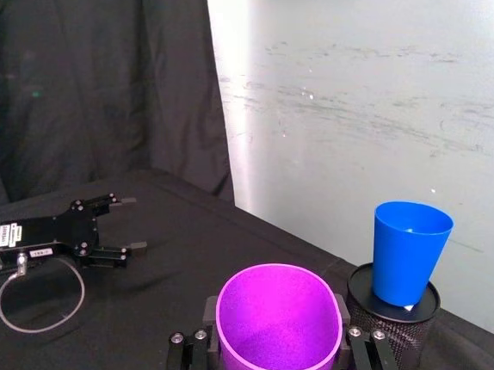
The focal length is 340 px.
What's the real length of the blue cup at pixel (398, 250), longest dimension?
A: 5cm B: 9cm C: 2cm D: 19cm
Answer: B
